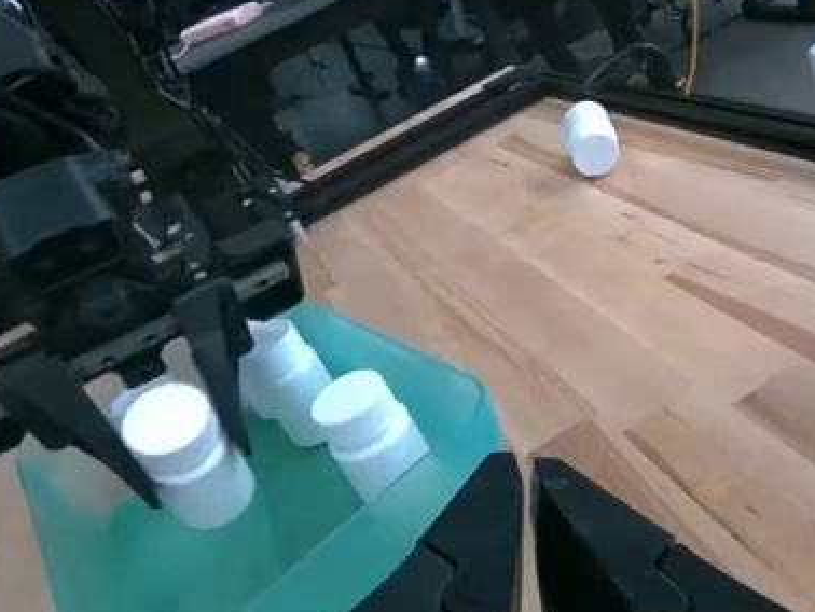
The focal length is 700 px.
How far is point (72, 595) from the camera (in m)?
0.294
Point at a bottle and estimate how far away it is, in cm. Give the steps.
Location: (361, 416)
Edges: (333, 455), (403, 405)
Span in pixels = √((403 − 333)² + (455 − 405)²) = 86 px
Physical span ≈ 3.9 cm
Depth = focal length × physical span / span in pixels = 700 × 3.9 / 86 = 31.7 cm
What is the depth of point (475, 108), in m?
0.787
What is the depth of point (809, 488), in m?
0.268
